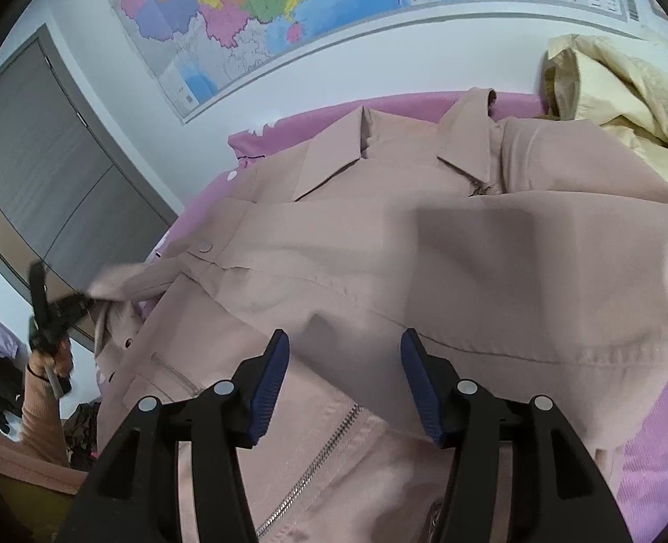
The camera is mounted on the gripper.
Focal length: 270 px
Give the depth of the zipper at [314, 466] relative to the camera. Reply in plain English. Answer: 4.5 in.
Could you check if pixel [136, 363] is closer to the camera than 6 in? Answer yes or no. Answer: no
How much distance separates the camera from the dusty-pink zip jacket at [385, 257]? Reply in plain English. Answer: It's about 6.4 in away.
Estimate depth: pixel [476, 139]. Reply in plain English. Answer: Its depth is about 6.4 in.
